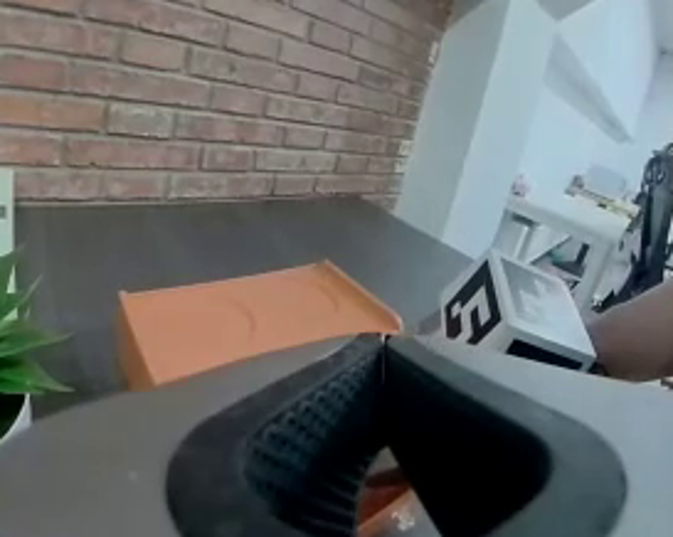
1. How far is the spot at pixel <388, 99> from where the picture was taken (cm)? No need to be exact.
95
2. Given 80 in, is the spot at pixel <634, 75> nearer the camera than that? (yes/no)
No.
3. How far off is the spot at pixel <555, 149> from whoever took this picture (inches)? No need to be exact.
90
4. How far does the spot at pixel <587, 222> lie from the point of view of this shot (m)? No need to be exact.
1.57
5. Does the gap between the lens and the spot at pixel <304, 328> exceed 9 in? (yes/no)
Yes.
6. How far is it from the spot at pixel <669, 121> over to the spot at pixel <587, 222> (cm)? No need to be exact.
361
